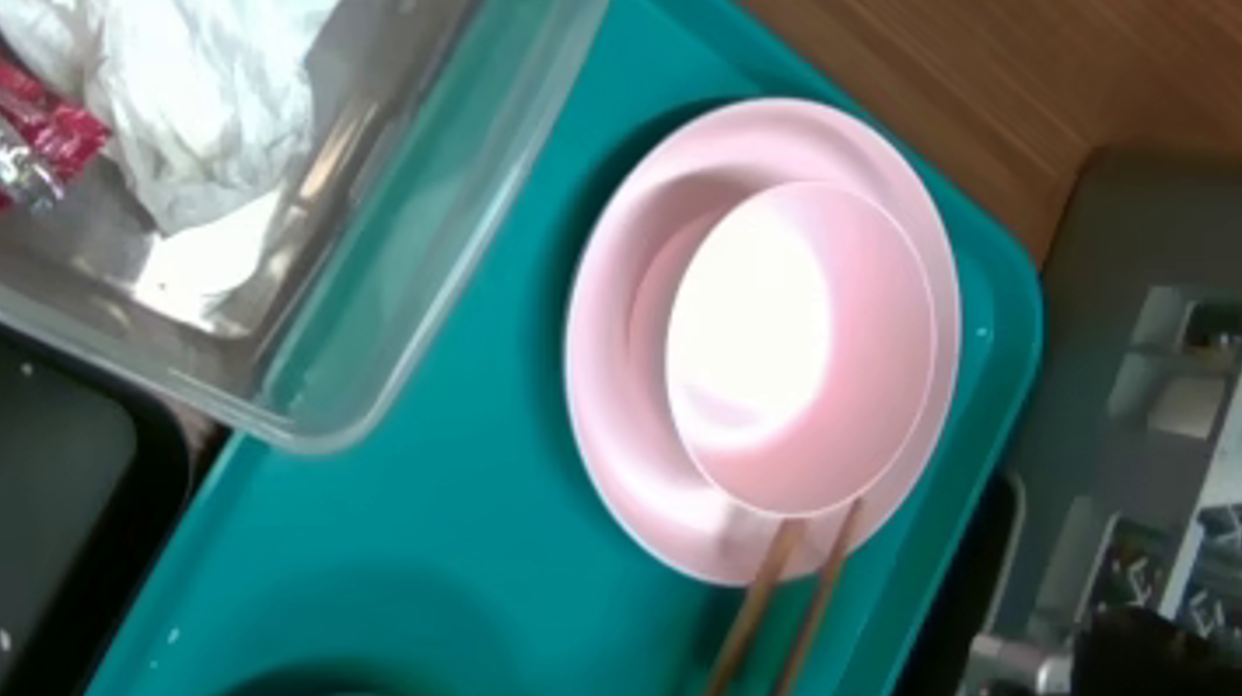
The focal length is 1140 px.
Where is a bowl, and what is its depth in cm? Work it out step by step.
Pixel: (799, 334)
Opposite edges: (801, 183), (801, 515)
Size in pixels = 515 - 183 = 332 px
Actual size ≈ 13.1 cm
Depth = focal length * actual size / size in pixels = 1140 * 13.1 / 332 = 45.0 cm
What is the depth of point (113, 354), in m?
0.29
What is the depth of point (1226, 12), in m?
0.57
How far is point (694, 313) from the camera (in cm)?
43.6
